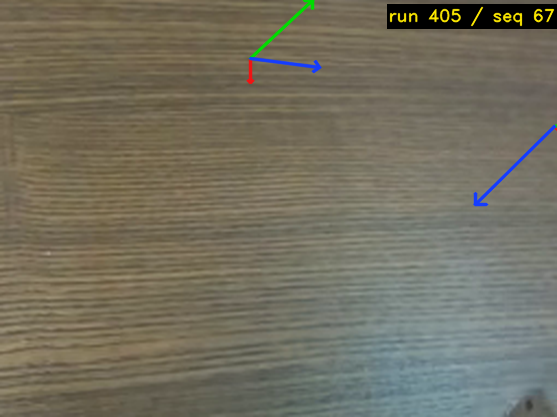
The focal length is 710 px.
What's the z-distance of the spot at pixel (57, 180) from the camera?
9.8 inches

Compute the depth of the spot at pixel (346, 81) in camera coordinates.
12.4 inches

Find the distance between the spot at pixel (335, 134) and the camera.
12.1 inches

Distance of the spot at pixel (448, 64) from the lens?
13.4 inches

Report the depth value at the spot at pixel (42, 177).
9.7 inches

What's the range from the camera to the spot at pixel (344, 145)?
12.1 inches

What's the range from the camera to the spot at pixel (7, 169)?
9.5 inches

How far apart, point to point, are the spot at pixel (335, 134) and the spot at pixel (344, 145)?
0.2 inches

